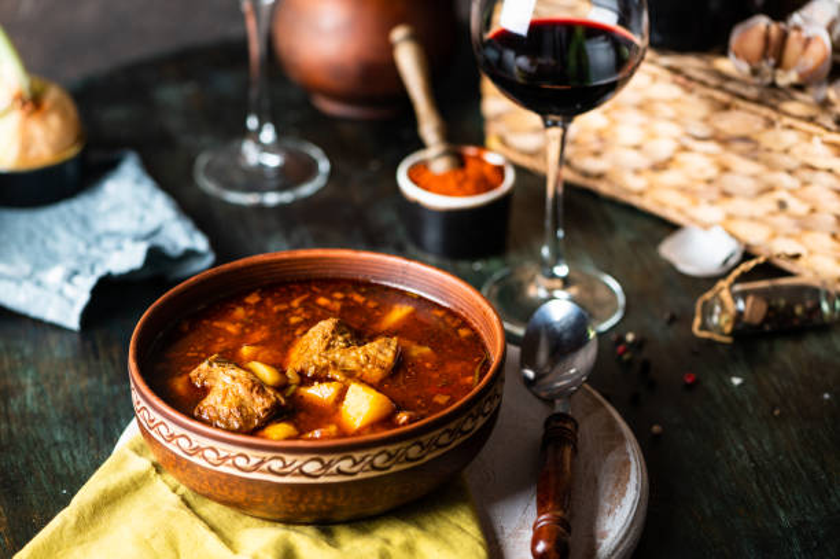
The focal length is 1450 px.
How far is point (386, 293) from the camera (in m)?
0.707
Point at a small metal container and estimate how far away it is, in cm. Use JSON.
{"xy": [457, 212], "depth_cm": 85.2}
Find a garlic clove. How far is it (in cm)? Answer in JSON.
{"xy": [748, 43], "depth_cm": 82.5}
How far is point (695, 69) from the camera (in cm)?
86.1
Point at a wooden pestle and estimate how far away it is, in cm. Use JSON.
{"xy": [422, 98], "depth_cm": 91.6}
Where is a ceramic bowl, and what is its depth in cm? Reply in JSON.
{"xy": [319, 460], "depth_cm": 59.2}
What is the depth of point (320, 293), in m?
0.707
